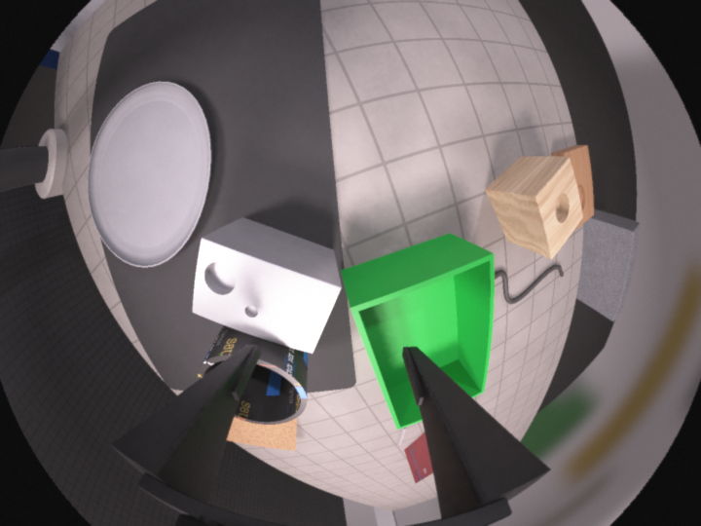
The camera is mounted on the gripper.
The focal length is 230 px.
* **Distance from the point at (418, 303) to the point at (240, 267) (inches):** 6.1 inches
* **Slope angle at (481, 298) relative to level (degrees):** 90°
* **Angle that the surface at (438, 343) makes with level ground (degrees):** 0°
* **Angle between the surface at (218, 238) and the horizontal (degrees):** 90°
